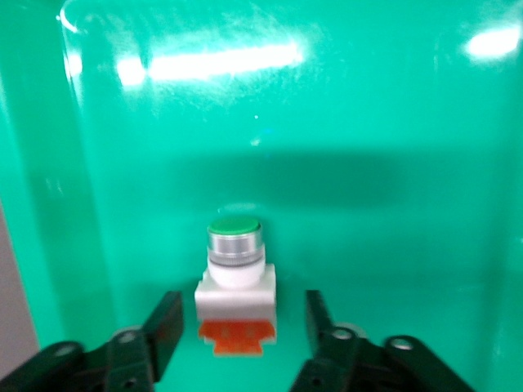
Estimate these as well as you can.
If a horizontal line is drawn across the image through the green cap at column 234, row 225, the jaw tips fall below it.
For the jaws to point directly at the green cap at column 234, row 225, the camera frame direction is up.
